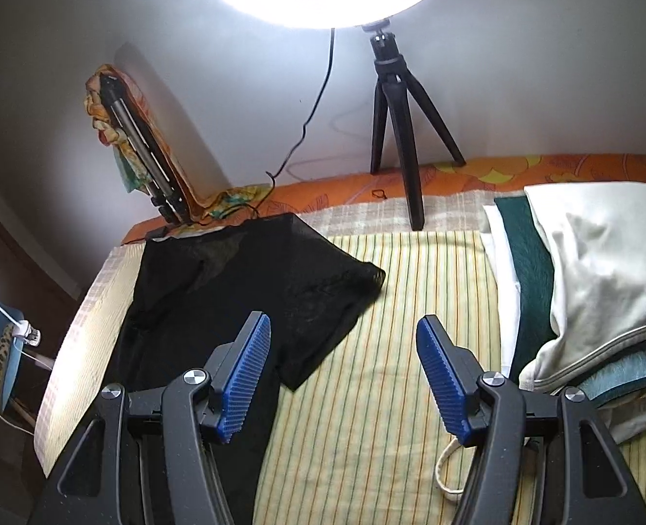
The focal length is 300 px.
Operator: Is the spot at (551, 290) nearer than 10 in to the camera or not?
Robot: Yep.
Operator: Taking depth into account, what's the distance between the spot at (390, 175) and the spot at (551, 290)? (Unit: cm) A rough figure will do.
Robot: I'd say 29 cm.
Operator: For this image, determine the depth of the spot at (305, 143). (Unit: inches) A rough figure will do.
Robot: It's about 16 in away.
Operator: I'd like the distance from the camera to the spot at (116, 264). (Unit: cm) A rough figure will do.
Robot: 56 cm or so.
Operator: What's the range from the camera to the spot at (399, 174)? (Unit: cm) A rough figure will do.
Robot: 40 cm or so.
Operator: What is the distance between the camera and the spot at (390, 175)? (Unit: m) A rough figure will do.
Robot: It's 0.40 m away.
